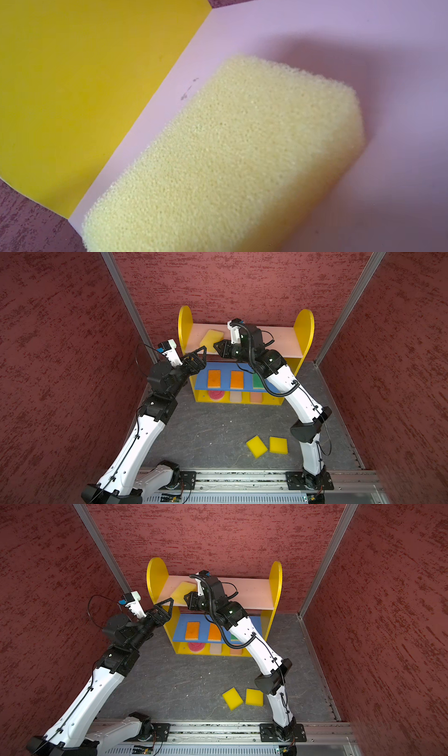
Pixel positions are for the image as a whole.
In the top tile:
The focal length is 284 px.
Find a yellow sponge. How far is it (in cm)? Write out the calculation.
Pixel: (223, 174)
Edges: (152, 142), (278, 247)
Size in pixels = √((278 - 152)² + (247 - 142)²) = 164 px
Actual size ≈ 6.6 cm
Depth = focal length · actual size / size in pixels = 284 · 6.6 / 164 = 11.4 cm
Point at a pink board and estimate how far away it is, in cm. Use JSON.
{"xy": [441, 109], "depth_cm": 10.1}
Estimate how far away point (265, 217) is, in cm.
9.2
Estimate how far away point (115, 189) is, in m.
0.128
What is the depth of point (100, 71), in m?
0.198
